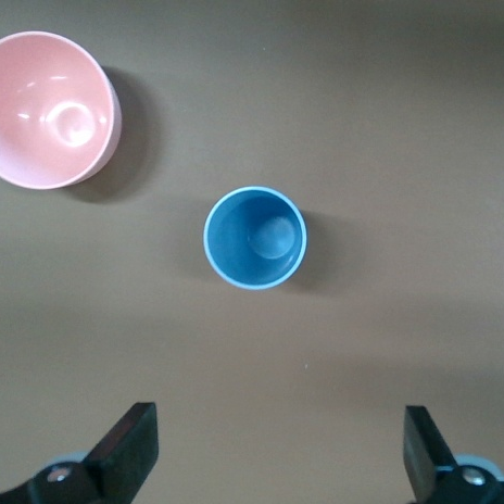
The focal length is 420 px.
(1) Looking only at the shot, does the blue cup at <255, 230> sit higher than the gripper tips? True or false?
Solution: True
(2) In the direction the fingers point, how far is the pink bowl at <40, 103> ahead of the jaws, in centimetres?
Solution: 26.7 cm
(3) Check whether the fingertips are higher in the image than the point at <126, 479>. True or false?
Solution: True
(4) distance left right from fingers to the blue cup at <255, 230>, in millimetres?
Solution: Left by 44 mm
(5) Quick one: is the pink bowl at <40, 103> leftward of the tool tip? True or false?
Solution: True
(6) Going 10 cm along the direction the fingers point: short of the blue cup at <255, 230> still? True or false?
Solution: True
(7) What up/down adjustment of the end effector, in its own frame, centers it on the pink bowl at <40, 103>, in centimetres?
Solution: Up by 18.5 cm
